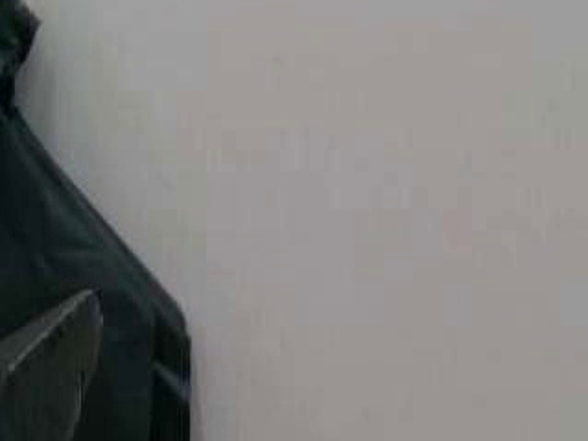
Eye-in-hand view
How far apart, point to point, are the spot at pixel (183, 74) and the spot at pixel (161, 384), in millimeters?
About 154 mm
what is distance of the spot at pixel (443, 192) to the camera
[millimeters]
About 390 mm
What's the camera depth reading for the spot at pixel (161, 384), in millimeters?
About 389 mm
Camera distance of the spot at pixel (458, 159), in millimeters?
About 388 mm
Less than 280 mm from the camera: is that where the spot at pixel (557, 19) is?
Nope
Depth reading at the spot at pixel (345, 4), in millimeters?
About 391 mm
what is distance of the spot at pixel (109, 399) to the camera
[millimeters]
About 388 mm
